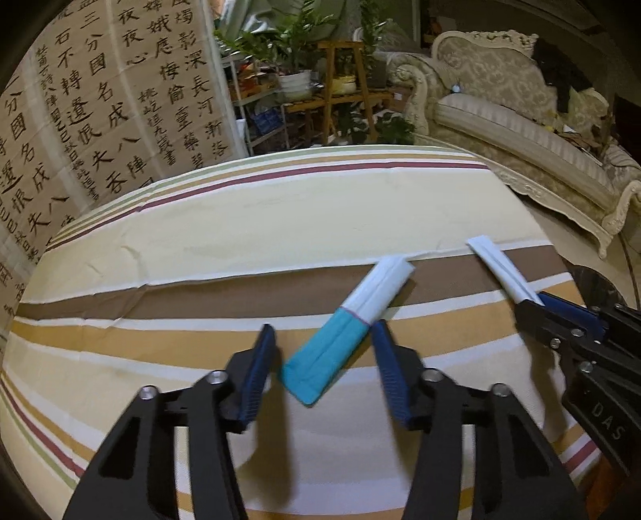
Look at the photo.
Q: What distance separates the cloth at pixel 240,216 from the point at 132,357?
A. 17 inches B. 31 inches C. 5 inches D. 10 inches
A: C. 5 inches
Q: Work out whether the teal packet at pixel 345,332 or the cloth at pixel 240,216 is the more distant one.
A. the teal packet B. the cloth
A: B. the cloth
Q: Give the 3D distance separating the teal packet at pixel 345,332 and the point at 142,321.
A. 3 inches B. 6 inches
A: B. 6 inches
